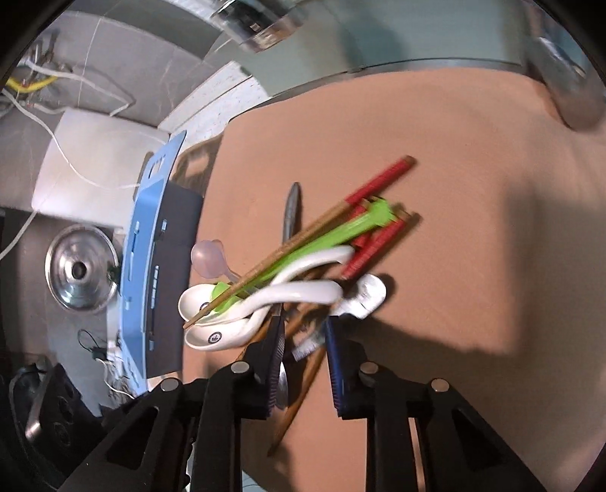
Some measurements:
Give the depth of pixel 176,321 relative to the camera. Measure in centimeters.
approx. 25.6 cm
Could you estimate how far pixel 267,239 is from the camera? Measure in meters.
approx. 0.181 m
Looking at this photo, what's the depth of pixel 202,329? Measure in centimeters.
approx. 19.3 cm
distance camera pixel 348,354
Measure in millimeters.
approx. 88 mm
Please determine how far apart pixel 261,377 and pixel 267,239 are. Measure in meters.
approx. 0.121 m
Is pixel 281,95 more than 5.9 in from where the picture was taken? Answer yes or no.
yes
